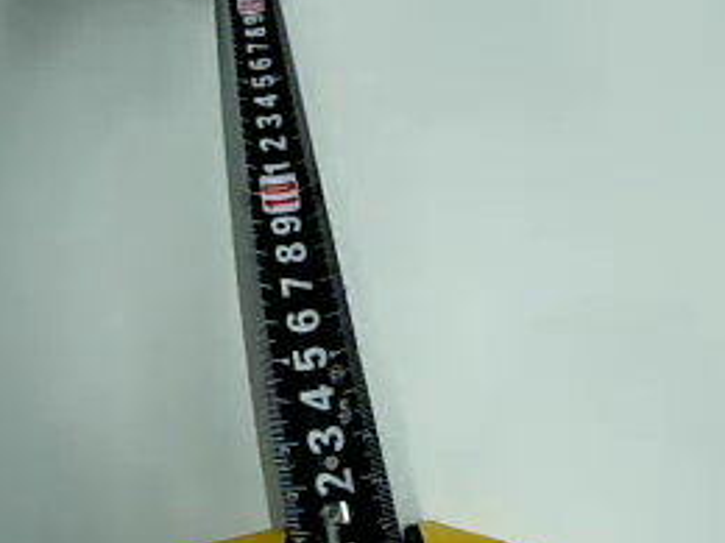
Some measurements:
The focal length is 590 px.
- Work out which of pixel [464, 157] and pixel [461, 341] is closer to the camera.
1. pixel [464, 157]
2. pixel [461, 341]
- 2
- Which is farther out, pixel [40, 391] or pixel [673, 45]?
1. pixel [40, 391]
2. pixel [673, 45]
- 2
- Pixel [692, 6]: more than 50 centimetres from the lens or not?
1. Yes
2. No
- 2
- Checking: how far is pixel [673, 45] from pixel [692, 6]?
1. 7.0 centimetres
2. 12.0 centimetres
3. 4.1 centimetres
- 3
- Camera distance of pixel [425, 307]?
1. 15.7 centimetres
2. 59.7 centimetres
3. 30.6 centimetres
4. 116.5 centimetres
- 1
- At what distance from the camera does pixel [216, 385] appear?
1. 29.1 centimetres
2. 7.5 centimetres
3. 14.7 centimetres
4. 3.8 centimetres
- 3
